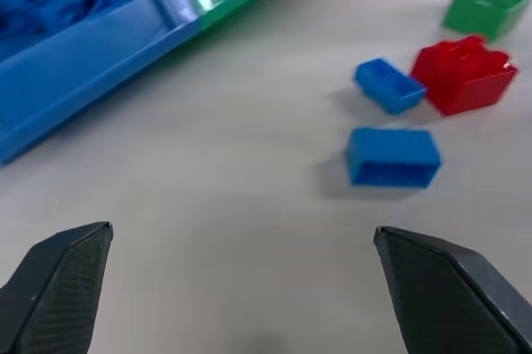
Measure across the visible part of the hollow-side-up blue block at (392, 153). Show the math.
Physical size ≈ 2.5 cm
Edge pixels: (391, 186), (394, 129)
Apparent size = √((394 − 391)² + (186 − 129)²) = 57 px
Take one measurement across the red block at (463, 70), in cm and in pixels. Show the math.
Physical size ≈ 3.6 cm
Edge pixels: (457, 41), (473, 109)
Apparent size = √((473 − 457)² + (109 − 41)²) = 70 px
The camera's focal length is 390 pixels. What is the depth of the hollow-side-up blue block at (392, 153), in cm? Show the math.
Depth = focal length × physical size ÷ apparent size = 390 × 2.5 ÷ 57 = 17.1 cm
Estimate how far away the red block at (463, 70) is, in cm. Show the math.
Depth = focal length × physical size ÷ apparent size = 390 × 3.6 ÷ 70 = 20.1 cm
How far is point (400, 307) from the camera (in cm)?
9.1
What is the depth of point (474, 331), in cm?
6.5
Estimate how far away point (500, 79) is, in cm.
19.1
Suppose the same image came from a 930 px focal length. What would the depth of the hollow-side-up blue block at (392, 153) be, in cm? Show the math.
Depth = focal length × physical size ÷ apparent size = 930 × 2.5 ÷ 57 = 40.8 cm
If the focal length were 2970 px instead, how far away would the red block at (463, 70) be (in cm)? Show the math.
Depth = focal length × physical size ÷ apparent size = 2970 × 3.6 ÷ 70 = 152.7 cm
